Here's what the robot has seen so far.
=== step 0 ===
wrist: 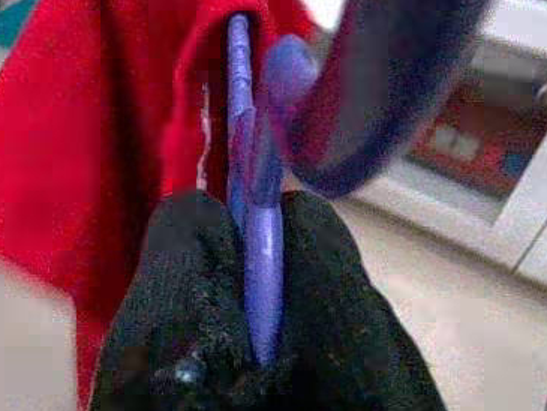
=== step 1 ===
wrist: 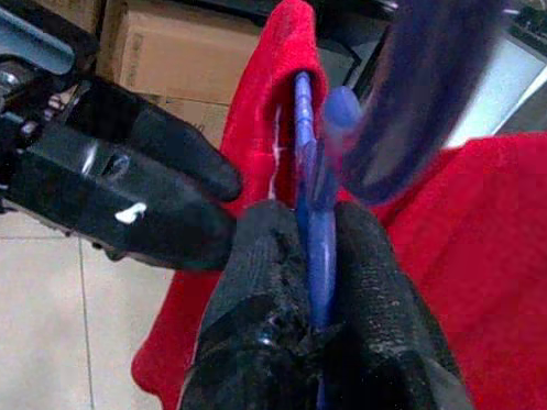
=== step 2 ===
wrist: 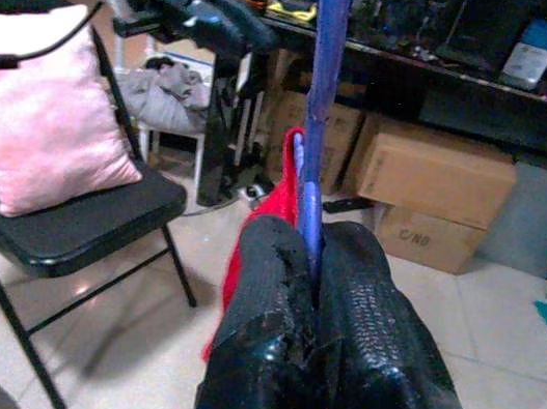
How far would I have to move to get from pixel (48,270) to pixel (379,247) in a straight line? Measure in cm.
~79.9 cm.
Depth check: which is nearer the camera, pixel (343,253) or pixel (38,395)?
Pixel (343,253).
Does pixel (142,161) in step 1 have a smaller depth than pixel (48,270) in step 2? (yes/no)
Yes.
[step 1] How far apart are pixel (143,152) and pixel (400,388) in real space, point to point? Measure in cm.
~15.1 cm.
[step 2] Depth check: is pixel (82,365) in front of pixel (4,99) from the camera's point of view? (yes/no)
No.
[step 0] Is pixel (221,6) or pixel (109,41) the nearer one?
Pixel (221,6).
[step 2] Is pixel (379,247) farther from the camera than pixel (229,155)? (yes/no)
No.
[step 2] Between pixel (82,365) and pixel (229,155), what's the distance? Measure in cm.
~78.6 cm.
